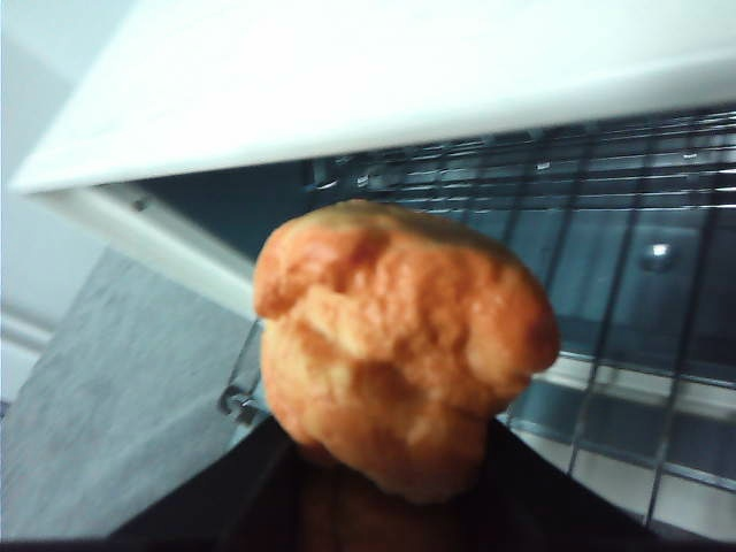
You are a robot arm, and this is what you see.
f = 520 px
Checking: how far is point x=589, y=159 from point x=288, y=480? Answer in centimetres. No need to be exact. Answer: About 24 centimetres, straight-line.
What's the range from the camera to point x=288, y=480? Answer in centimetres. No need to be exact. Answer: Estimated at 9 centimetres.
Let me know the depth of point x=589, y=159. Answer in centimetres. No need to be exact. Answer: About 27 centimetres from the camera.
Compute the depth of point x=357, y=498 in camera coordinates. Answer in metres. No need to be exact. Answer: Roughly 0.08 metres from the viewpoint.
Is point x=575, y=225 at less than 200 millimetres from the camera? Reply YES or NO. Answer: NO
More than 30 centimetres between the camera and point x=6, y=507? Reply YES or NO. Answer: YES
